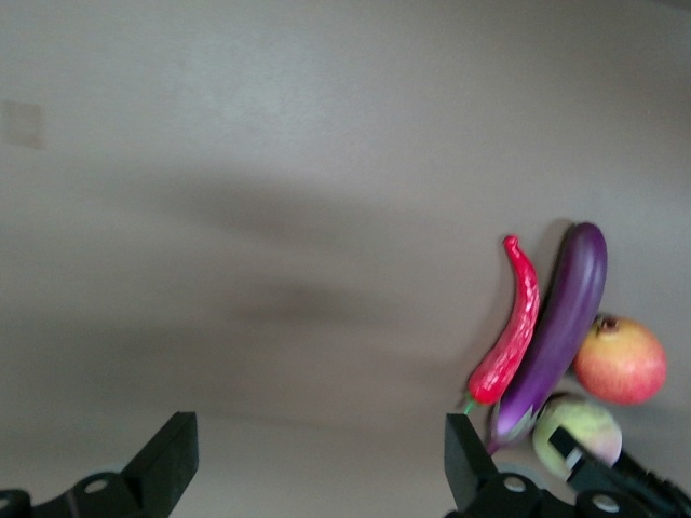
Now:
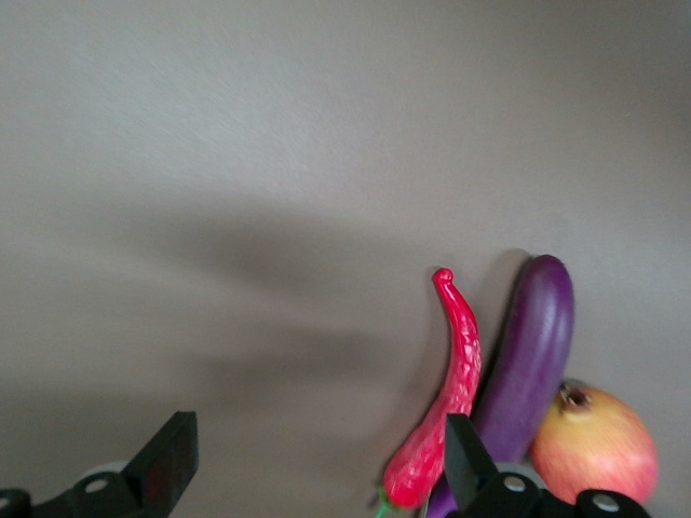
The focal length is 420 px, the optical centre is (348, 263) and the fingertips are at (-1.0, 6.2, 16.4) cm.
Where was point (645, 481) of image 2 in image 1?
[657, 378]
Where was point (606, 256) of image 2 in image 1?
[631, 220]
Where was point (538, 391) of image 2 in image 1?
[580, 320]
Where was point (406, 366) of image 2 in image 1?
[484, 306]
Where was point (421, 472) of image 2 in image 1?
[497, 379]
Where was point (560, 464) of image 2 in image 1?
[597, 369]
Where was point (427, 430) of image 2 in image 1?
[500, 350]
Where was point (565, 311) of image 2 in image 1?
[600, 263]
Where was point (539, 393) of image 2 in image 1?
[581, 321]
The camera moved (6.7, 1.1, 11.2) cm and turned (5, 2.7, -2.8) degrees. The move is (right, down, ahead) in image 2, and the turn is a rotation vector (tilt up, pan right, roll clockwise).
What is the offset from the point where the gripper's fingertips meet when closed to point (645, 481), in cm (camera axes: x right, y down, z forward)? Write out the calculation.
In image 1: (657, 378)
Lens distortion: small
Without the rotation = (657, 378) rotated by (-5, -2.7, 2.8) degrees = (629, 429)
Parallax in y = 429 - 481 = -52 px
Pixels from centre = 429 - 263 = 166 px
Depth = (focal length * move down - pixels from centre * move ahead) / parallax = (420 * 1.1 - 166 * 11.2) / (-52) = (462 - 1859.2) / (-52) = -1397.2 / (-52) = 26.9 cm
Right of the camera ~ 19.2 cm
Down from the camera ~ 14.1 cm
Offset = (right, down, depth) - fingertips = (19.2, 14.1, 26.9) - (-1.0, 6.2, 16.4) = (20.2, 7.9, 10.5) cm
Between the fingers? no
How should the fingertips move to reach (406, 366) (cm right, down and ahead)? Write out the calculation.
In image 1: (484, 306)
Lens distortion: small
Without the rotation = (484, 306) rotated by (-5, -2.7, 2.8) degrees = (461, 349)
Parallax in x = 461 - 406 = 55 px
Pixels from centre = 461 - 348 = 113 px
Depth = (focal length * move right - pixels from centre * move ahead) / parallax = (420 * 6.7 - 113 * 11.2) / 55 = (2814 - 1265.6) / 55 = 1548.4 / 55 = 28.2 cm
Right of the camera = (x - centre x) * depth / focal length = (406 - 348) * 28.2 / 420 = 3.9 cm
Down from the camera = (y - centre y) * depth / focal length = (366 - 263) * 28.2 / 420 = 6.9 cm
Offset = (right, down, depth) - fingertips = (3.9, 6.9, 28.2) - (-1.0, 6.2, 16.4) = (4.9, 0.7, 11.8) cm
Between the fingers? no
